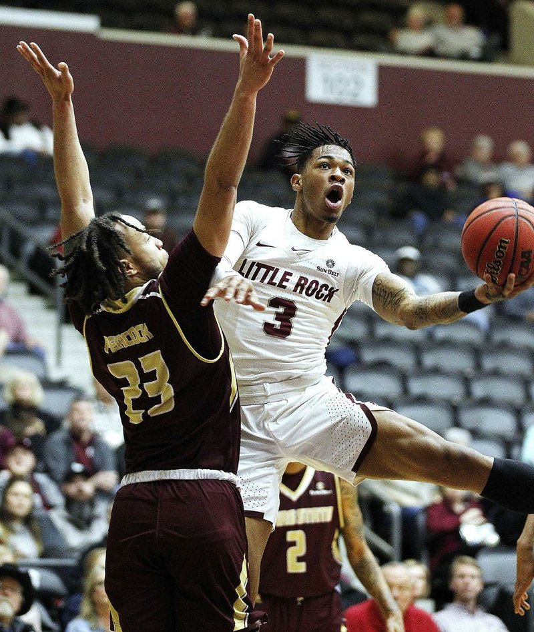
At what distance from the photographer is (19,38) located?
1598cm

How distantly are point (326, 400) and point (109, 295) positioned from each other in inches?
52.0

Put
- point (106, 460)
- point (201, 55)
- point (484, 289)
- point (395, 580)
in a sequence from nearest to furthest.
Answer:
point (484, 289), point (395, 580), point (106, 460), point (201, 55)

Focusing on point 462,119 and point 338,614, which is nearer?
point 338,614

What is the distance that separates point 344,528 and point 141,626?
7.20ft

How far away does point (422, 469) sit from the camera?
14.6ft

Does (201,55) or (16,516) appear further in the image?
(201,55)

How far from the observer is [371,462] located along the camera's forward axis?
15.0 feet

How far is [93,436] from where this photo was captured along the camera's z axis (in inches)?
334

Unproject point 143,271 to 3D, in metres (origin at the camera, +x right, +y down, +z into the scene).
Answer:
(-0.45, -0.16, 3.91)

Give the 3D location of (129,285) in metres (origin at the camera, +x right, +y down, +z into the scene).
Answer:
(-0.49, -0.11, 3.84)

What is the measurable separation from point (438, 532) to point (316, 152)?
442 cm

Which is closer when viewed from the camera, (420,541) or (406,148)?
(420,541)

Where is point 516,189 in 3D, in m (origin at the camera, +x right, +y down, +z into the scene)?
(3.77, -1.92, 16.34)

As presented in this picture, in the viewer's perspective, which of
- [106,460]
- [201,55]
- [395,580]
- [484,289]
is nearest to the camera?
[484,289]

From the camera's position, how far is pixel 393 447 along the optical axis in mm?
4527

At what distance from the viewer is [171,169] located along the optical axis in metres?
15.0

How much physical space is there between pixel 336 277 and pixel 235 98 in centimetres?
155

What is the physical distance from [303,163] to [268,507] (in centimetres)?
161

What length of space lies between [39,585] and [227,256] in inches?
133

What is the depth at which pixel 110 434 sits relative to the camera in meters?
9.23

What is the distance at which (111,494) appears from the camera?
8.12m

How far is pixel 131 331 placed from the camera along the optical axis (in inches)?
148
